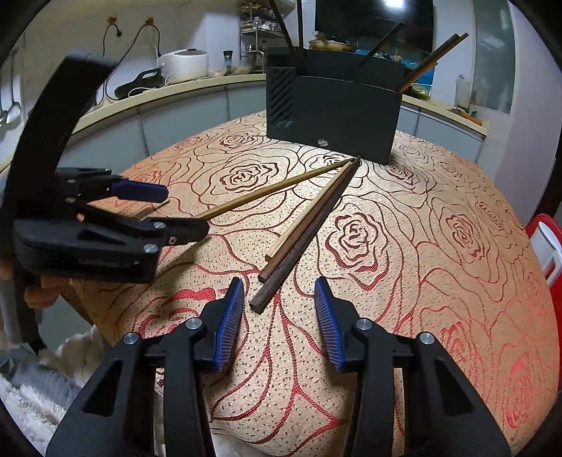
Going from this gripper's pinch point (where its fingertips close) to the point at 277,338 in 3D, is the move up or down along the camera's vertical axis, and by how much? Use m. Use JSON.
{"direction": "down", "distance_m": 0.022}

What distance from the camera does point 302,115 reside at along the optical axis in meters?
0.30

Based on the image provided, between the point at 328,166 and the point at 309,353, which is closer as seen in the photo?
the point at 309,353

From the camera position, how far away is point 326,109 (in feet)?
0.90

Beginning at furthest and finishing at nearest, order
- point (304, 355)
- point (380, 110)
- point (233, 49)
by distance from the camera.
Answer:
point (233, 49), point (380, 110), point (304, 355)

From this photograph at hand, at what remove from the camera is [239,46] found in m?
1.08

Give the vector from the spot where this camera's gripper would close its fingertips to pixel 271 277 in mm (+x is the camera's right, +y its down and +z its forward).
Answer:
(-6, -7, 5)

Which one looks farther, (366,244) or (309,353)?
(366,244)

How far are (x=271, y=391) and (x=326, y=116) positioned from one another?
0.32m

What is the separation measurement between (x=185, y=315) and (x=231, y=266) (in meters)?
0.05

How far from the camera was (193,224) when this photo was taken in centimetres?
14.3

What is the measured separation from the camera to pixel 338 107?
0.868ft

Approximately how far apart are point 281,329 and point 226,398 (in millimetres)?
50

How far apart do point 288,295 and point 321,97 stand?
0.27m

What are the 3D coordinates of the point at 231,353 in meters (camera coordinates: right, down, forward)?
(-0.025, 0.064, 0.099)

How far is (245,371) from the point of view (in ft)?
0.30

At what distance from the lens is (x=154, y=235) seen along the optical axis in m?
0.10

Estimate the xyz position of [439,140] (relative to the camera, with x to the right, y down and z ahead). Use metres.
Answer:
(0.809, -0.457, 0.795)

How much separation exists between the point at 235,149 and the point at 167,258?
21.5 cm

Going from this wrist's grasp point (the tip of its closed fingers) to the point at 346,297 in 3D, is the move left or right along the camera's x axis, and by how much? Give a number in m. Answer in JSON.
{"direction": "right", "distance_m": 0.041}

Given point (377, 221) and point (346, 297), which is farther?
point (377, 221)

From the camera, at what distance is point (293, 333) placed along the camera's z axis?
0.11m

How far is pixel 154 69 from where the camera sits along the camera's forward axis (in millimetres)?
694

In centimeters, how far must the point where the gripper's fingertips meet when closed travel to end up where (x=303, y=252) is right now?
3.6

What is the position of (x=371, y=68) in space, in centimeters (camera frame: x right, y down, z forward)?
(13.7, -24.1, 23.2)

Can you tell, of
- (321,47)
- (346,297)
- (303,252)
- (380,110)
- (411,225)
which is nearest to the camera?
(346,297)

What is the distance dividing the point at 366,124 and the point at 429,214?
0.498 ft
